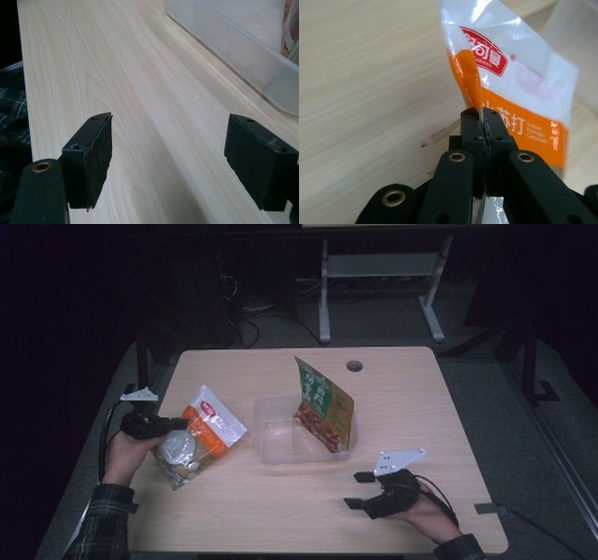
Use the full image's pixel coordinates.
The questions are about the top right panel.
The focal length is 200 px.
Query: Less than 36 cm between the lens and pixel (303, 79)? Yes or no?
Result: yes
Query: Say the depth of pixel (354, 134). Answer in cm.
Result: 18.0
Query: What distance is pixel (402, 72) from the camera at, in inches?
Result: 8.6
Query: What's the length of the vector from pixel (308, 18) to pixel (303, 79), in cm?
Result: 8.8
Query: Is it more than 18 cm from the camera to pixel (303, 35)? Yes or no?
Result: yes
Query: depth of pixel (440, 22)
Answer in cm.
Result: 26.5
